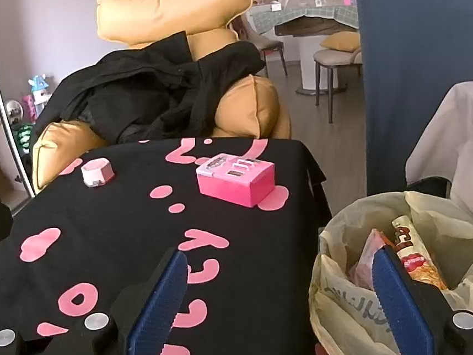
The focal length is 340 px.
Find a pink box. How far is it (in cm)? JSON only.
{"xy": [235, 177], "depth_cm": 51.9}
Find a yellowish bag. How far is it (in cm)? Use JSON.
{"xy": [345, 287], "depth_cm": 33.6}
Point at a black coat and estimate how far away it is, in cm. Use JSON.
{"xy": [164, 94], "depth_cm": 94.1}
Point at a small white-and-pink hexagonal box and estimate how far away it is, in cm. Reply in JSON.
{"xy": [97, 173], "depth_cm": 60.8}
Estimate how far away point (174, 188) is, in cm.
59.3
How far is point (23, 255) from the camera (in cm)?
41.5
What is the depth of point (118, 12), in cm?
115.5
